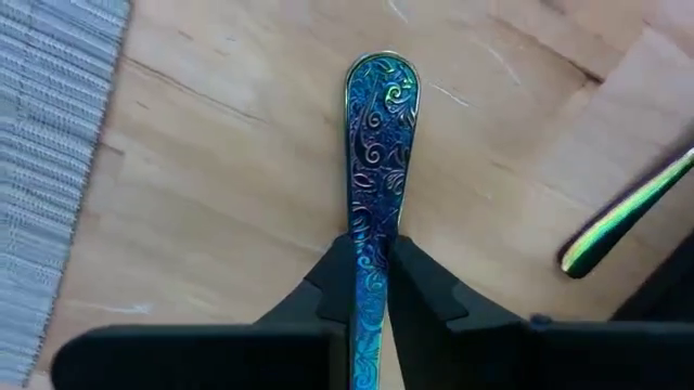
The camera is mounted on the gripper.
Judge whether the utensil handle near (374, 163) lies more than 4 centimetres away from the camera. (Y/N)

Y

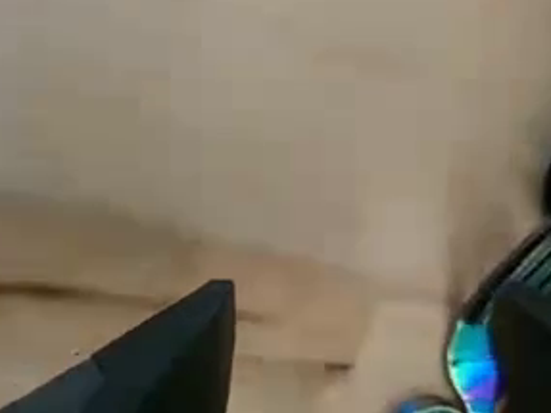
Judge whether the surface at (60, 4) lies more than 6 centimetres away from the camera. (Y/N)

Y

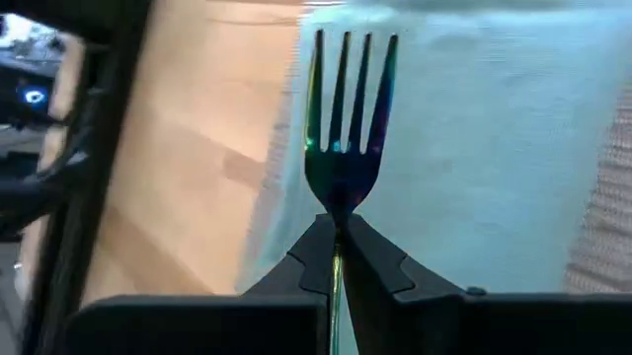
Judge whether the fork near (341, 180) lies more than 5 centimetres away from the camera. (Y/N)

Y

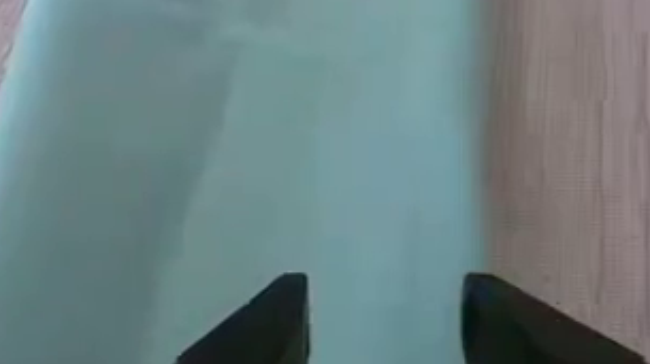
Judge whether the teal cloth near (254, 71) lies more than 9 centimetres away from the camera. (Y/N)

Y

